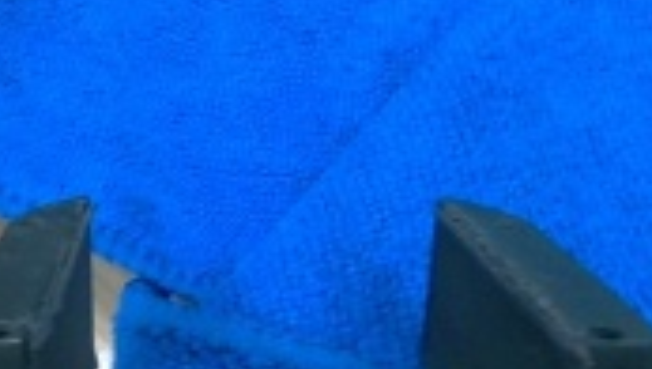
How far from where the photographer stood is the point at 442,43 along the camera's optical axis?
0.507 ft

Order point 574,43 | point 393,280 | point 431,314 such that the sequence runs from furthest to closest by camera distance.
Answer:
point 574,43, point 393,280, point 431,314

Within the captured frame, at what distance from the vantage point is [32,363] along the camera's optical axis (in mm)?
66

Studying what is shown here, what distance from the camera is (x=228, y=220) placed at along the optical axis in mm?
145

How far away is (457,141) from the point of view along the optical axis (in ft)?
0.468

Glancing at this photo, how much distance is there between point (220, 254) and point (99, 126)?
37 mm

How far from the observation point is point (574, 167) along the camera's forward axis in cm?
14.1

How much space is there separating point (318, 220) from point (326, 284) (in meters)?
0.011

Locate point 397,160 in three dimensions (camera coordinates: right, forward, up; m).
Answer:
(0.011, 0.138, 0.004)

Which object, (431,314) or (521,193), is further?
(521,193)

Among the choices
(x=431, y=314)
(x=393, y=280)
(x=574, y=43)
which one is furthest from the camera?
(x=574, y=43)

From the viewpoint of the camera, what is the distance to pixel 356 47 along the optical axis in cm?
17.1

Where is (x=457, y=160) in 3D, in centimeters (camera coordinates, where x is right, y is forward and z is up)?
(2.1, 14.0, 0.4)

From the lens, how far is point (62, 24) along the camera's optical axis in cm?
16.5

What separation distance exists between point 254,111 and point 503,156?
0.048 metres

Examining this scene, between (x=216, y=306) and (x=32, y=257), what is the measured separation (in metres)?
0.045

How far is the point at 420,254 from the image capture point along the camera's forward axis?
0.124 meters

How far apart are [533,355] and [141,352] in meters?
0.059

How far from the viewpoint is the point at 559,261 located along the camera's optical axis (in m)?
0.085

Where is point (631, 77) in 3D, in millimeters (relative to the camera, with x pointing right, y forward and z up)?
(51, 150, 18)

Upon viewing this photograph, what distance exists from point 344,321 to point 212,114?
0.197ft

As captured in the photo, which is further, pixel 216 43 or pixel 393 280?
pixel 216 43
